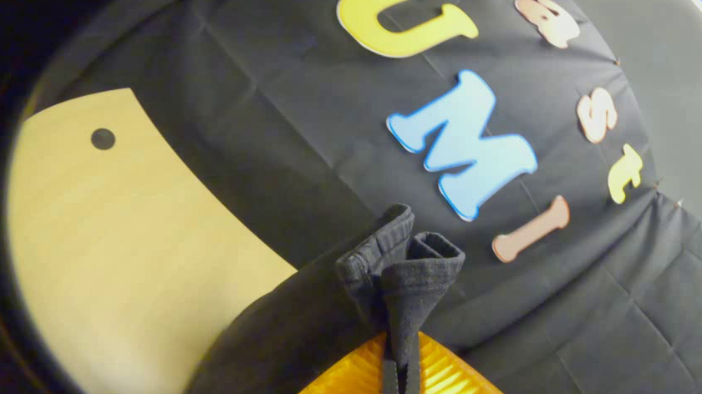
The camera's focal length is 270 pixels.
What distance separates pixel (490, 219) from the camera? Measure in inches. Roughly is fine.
30 in
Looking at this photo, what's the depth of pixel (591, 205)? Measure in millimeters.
701 mm
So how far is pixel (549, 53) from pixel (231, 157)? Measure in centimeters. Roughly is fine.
112 cm
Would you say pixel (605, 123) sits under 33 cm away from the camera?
nope
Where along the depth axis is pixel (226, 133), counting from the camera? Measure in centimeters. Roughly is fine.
62 cm
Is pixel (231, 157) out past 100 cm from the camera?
nope
